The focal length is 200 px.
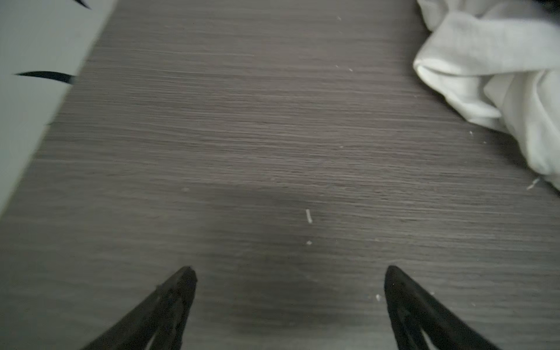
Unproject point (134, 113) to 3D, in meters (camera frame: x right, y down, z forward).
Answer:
(-0.148, -0.050, 0.190)

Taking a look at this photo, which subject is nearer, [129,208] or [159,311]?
[159,311]

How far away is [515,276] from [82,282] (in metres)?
0.305

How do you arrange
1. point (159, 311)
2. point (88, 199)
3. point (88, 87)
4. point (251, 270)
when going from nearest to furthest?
point (159, 311), point (251, 270), point (88, 199), point (88, 87)

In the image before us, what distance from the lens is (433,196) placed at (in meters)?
0.154

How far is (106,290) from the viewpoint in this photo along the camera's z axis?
13.8 centimetres

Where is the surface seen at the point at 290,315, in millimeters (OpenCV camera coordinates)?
(3, 91, 129)

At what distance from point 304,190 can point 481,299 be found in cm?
13.5

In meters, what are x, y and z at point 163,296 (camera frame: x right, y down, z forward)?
(-0.046, 0.045, 0.073)

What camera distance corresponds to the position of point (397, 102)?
0.602ft

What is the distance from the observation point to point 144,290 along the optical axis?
0.451ft

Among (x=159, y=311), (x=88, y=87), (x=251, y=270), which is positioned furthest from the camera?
(x=88, y=87)

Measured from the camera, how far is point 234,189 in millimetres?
160

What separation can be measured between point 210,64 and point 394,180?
0.209m

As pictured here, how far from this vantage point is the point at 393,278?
8.8cm

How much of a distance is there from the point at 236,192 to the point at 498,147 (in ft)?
0.734

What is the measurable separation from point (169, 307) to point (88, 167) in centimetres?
16.9

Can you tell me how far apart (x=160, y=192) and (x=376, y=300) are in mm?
179

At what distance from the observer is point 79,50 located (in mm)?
227

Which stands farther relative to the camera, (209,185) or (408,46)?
(408,46)

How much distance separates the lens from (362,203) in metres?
0.153

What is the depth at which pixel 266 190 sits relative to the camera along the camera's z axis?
15.9 centimetres

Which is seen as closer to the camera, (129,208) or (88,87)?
(129,208)
